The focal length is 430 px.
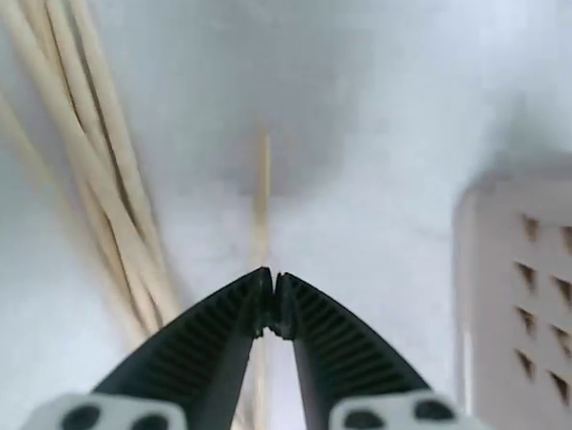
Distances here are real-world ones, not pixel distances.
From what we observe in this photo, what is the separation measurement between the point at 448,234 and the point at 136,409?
129 millimetres

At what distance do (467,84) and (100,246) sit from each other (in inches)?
5.52

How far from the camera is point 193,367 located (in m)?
0.092

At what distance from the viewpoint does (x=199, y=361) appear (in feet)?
0.308

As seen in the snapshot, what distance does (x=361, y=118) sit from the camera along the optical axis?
0.149 m

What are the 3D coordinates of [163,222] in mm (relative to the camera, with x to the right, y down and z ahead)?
(-41, 2, 145)

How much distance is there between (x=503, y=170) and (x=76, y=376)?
173 millimetres

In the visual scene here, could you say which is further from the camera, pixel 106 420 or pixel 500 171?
pixel 500 171

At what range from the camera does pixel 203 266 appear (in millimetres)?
151

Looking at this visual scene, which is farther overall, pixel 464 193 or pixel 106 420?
pixel 464 193

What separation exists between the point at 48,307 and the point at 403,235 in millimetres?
126

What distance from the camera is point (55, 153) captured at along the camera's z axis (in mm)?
138

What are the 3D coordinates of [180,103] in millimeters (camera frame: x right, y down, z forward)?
(-34, -36, 138)

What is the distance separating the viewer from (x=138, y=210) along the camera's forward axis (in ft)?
0.472

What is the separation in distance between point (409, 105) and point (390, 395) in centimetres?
10.4

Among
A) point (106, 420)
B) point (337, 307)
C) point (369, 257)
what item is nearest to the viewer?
point (106, 420)

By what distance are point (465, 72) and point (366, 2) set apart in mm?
44

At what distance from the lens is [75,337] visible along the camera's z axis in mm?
149

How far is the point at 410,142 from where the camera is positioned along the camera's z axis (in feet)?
0.506

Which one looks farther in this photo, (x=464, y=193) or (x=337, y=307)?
(x=464, y=193)

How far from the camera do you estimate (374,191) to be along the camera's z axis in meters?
0.156

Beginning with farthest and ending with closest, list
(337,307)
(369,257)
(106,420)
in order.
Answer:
(369,257)
(337,307)
(106,420)

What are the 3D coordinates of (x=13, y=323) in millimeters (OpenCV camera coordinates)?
(-89, 36, 143)
